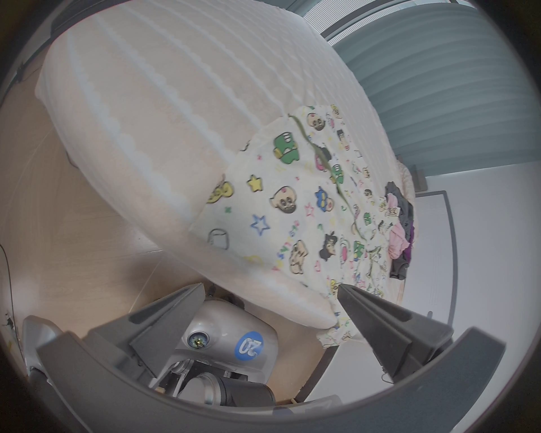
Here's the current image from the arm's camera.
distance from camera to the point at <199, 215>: 143 millimeters.
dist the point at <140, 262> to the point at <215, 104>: 527 millimeters.
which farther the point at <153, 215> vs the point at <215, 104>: The point at <215, 104>.
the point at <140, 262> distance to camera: 383 millimeters.
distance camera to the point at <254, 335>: 344 millimeters.
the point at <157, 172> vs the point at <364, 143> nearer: The point at <157, 172>.
